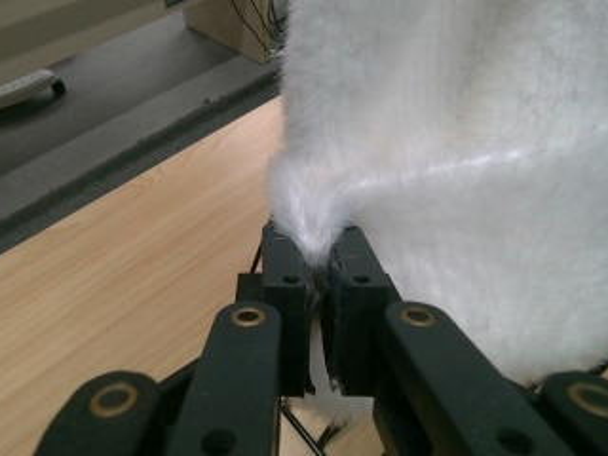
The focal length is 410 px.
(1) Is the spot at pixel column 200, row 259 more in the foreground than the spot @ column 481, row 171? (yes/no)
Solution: No.
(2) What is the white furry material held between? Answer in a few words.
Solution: The black gripper's two jaws
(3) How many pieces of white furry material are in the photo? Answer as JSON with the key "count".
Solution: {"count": 1}
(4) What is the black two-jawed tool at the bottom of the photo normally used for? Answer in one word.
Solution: Gripping
